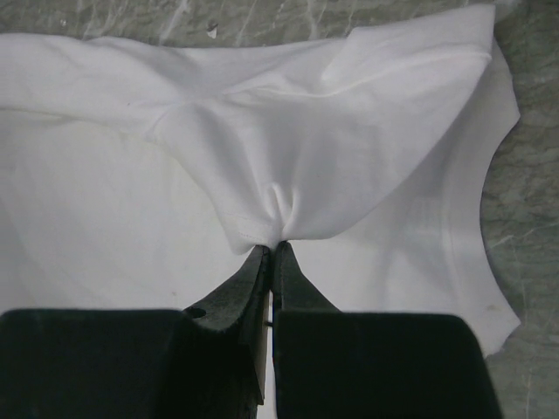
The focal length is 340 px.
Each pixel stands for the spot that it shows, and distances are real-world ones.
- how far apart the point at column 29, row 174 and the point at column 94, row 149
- Just about 10.0 centimeters.
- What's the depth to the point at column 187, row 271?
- The depth is 33.5 centimeters.
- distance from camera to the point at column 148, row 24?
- The point at column 148, row 24 sits about 32.4 centimeters away.
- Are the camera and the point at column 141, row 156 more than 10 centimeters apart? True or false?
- True.
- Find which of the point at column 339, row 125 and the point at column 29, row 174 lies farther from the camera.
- the point at column 29, row 174
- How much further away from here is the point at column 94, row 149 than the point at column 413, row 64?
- Around 13.2 centimeters, I think.
